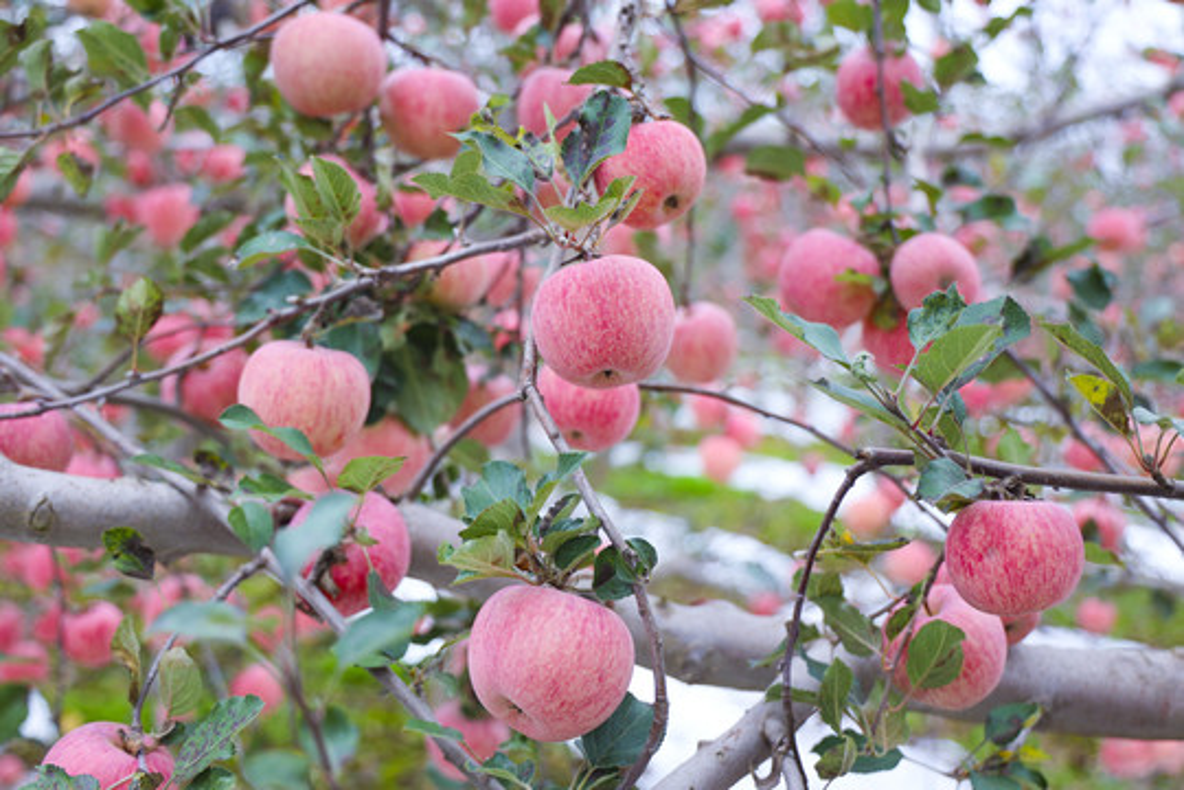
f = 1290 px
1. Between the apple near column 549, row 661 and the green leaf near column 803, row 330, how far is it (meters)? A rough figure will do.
0.21
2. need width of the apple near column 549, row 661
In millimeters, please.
82
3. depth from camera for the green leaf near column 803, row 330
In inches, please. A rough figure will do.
25
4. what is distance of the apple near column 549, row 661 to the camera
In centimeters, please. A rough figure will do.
63
